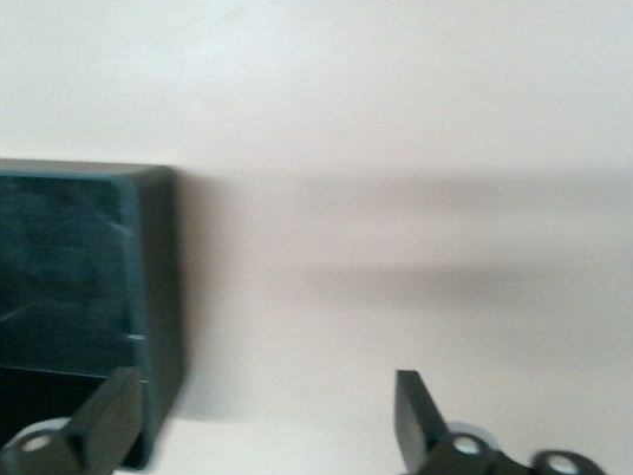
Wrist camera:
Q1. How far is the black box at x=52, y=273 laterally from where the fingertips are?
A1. Left by 21.5 cm

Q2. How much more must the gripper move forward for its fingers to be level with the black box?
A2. 25.0 cm

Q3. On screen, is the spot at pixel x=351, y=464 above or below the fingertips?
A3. Below

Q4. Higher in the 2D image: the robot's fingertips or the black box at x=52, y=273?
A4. The black box at x=52, y=273

